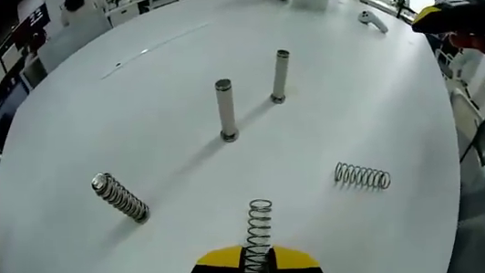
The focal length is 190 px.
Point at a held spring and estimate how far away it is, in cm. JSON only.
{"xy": [258, 224], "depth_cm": 13.2}
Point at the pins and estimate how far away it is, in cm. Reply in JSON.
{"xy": [226, 110], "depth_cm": 14.3}
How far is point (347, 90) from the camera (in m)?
0.227
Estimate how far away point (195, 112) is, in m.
0.193
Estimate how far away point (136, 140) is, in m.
0.172
